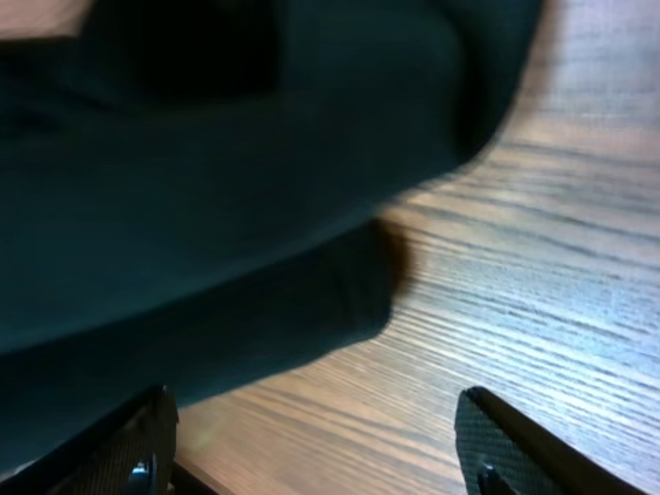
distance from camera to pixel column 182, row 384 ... 7.3 inches.
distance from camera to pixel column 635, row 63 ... 5.1 inches.
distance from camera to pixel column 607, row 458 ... 7.1 inches.
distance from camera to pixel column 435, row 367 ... 8.4 inches.
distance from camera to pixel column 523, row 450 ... 2.6 inches.
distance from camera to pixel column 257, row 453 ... 13.7 inches.
